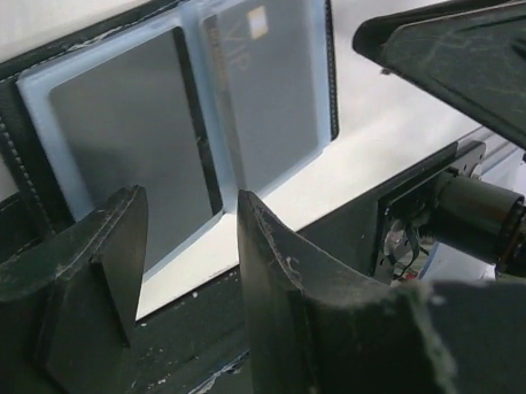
To move the view from the greyish card at (x=273, y=90) over to the dark card at (x=125, y=124), should the frame pan left or right?
(A) left
(B) right

A

Which would a vertical shutter slit moving right-to-left across the frame expose last, the greyish card at (x=273, y=90) or the dark card at (x=125, y=124)?
(A) the dark card
(B) the greyish card

A

